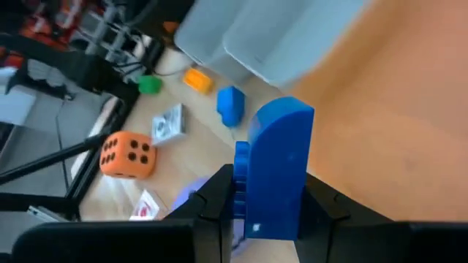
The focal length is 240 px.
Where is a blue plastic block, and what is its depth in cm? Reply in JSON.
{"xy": [276, 164], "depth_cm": 7.8}
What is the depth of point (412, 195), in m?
0.212
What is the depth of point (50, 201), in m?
0.613
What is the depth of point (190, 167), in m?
0.415
